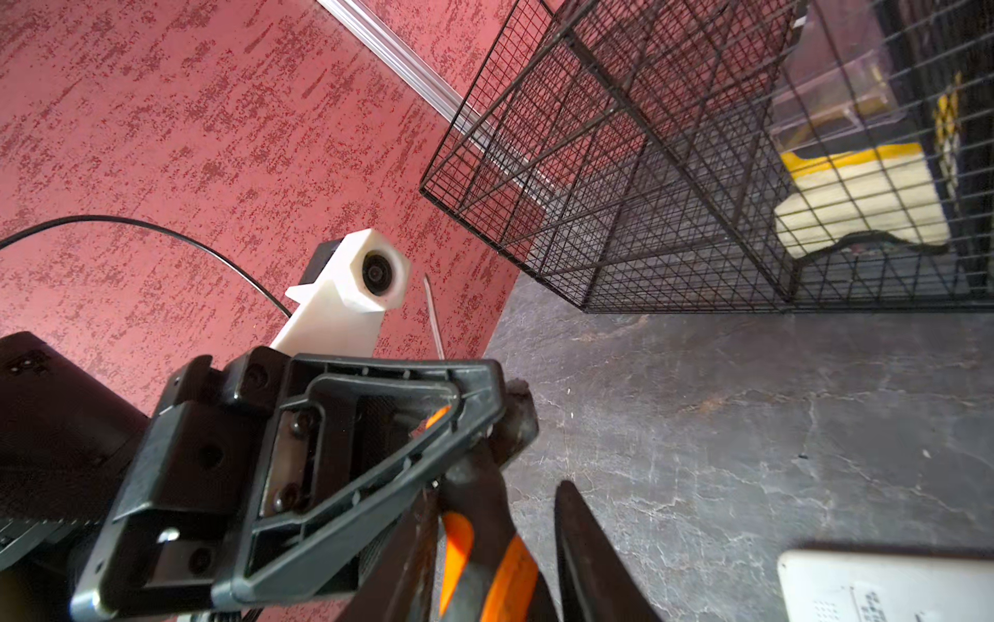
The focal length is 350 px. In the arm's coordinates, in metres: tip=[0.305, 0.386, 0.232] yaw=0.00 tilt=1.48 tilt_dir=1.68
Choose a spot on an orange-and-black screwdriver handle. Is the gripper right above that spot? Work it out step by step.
Orange-and-black screwdriver handle: pixel (495, 588)
Spot straight below the gripper: (487, 501)
Error right in the picture: about 0.006 m
Error up in the picture: about -0.020 m
Picture right, in the arm's axes = (cos(yaw), sin(yaw)) = (cos(0.00), sin(0.00)) = (1.000, 0.000)
Picture up, in the arm's axes = (-sin(yaw), cos(yaw)) = (0.000, 1.000)
Move = error right * picture right + error up * picture up = 0.006 * (1.000, 0.000) + (-0.020) * (0.000, 1.000) = (0.006, -0.020) m
New position = tip + move = (0.305, 0.386) + (0.006, -0.020) = (0.311, 0.366) m
Length of the move = sqrt(0.006^2 + (-0.020)^2) = 0.021 m
Lined up (within 0.02 m)? 0.021 >= 0.02, so no
